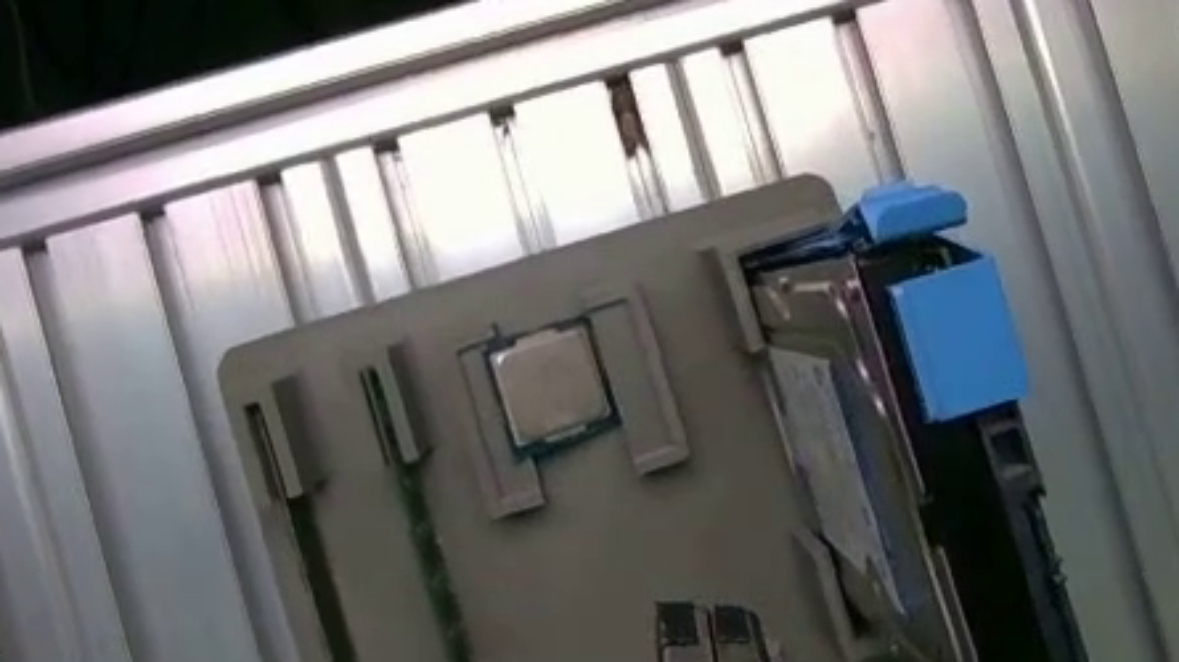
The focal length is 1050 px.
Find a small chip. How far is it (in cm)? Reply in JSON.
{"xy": [552, 393], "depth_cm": 32.6}
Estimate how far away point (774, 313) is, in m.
0.279
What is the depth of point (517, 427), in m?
0.322
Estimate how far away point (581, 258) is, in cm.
33.7
